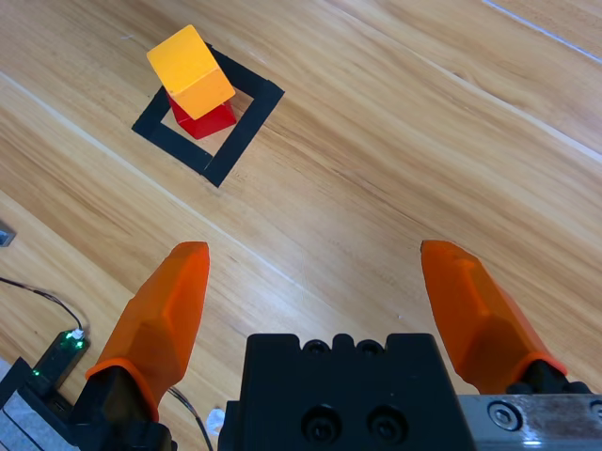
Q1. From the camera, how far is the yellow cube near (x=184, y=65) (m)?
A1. Roughly 0.25m.

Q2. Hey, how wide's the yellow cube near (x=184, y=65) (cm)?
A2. Roughly 4cm.

